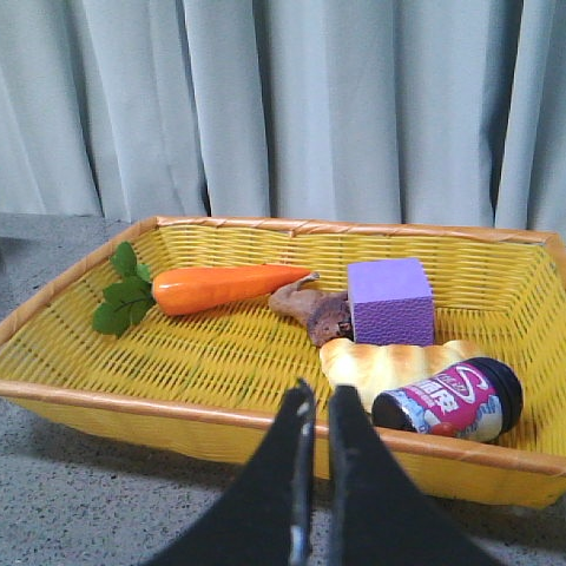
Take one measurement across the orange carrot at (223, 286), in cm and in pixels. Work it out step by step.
True size ≈ 13.7 cm
Endpoints: (154, 295), (309, 275)
Size in the image = √((309 - 154)² + (295 - 275)²) = 156 px
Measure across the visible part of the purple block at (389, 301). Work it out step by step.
True size ≈ 6.1 cm
Endpoints: (349, 301), (433, 301)
Size in the image = 433 - 349 = 84 px
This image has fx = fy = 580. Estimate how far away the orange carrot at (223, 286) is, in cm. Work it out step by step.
Depth = focal length × true size / size in the image = 580 × 13.7 / 156 = 50.9 cm
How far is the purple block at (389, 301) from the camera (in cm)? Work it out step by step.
Depth = focal length × true size / size in the image = 580 × 6.1 / 84 = 42.1 cm
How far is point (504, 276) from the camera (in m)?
0.50
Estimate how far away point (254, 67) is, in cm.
65.0
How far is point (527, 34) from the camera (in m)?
0.56
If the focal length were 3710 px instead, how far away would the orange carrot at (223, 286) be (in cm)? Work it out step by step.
Depth = focal length × true size / size in the image = 3710 × 13.7 / 156 = 325.8 cm
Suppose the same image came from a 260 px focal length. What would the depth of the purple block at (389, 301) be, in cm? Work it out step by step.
Depth = focal length × true size / size in the image = 260 × 6.1 / 84 = 18.9 cm
